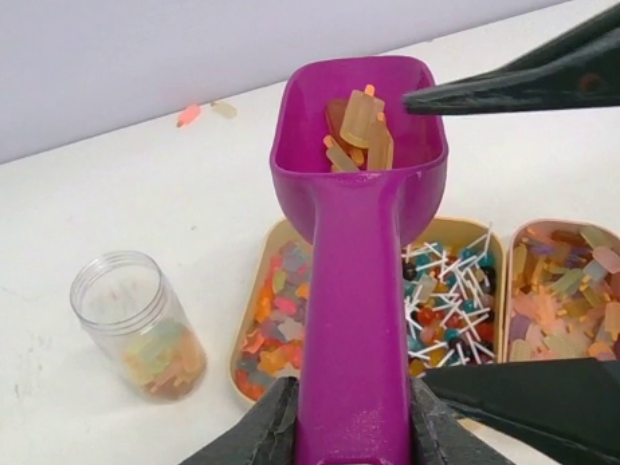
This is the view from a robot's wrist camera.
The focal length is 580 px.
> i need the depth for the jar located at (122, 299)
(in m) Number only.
0.392
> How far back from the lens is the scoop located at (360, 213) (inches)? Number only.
6.0
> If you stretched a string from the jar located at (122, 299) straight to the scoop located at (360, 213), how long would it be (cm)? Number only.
28.9
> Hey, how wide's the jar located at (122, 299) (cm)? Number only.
5.9
